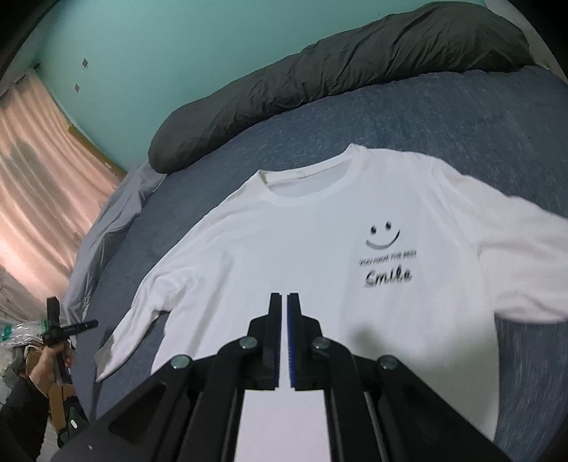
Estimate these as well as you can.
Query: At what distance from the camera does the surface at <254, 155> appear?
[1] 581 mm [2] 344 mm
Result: 1
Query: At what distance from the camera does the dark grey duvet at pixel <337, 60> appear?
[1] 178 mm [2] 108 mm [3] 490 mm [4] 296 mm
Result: 3
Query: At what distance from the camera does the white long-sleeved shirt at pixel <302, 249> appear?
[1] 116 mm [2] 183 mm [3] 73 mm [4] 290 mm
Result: 4
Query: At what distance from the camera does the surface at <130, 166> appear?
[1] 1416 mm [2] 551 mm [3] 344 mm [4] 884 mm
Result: 1
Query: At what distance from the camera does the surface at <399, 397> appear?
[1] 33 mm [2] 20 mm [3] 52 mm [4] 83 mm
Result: 3
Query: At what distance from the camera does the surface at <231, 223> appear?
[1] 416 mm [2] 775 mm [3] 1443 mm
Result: 1
